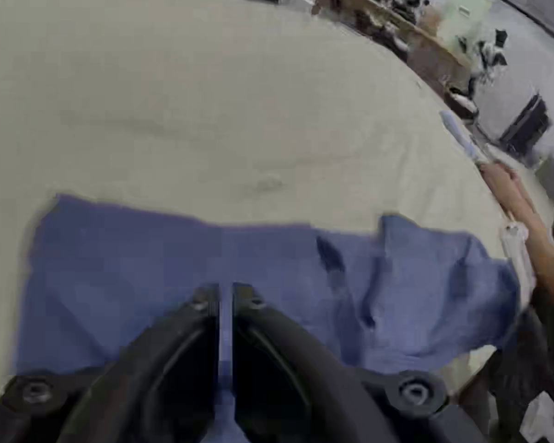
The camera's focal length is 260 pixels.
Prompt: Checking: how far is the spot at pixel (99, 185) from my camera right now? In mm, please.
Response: 165

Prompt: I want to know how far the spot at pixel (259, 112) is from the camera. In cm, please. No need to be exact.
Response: 30

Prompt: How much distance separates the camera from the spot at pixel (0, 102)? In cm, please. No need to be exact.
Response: 14

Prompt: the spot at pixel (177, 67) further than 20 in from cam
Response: no

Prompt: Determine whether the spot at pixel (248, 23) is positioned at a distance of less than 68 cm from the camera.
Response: yes

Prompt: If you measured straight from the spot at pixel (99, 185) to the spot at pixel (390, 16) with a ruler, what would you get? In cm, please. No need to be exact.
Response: 179

